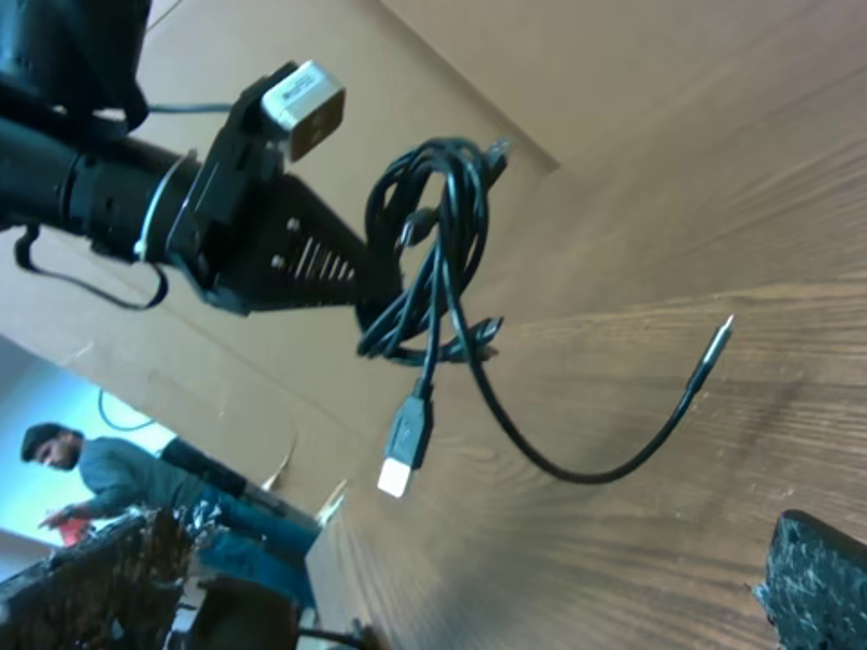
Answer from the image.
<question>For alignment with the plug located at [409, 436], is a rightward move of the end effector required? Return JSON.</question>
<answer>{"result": false}</answer>
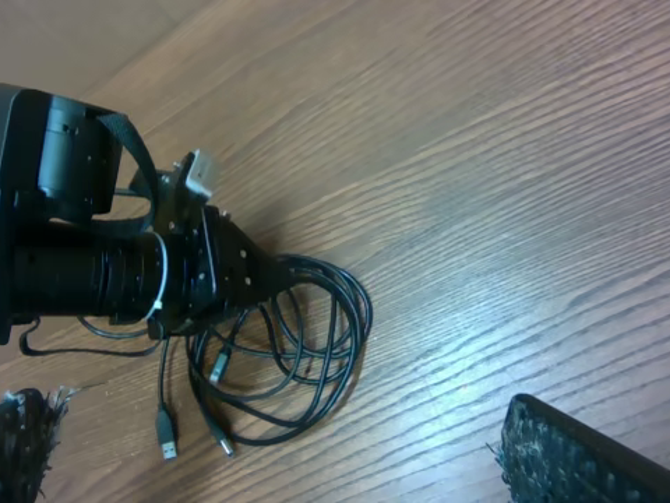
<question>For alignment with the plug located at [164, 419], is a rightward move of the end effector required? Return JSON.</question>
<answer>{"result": false}</answer>
